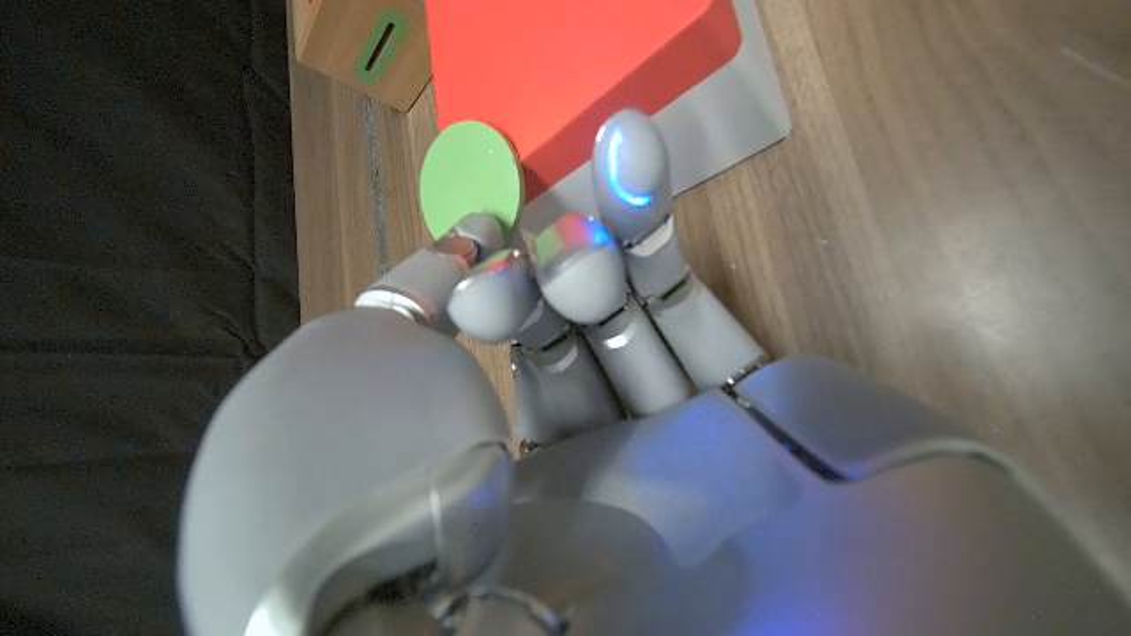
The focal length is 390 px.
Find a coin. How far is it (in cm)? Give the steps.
Position in the image: (472, 174)
Opposite edges: (419, 183), (521, 170)
Span in pixels = √((521 − 419)² + (183 − 170)²) = 103 px
Actual span ≈ 3.6 cm
Distance from the camera = focal length × actual span ÷ span in pixels = 390 × 3.6 ÷ 103 = 13.6 cm
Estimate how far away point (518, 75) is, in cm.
14.0
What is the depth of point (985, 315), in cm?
11.7
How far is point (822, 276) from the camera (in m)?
0.14
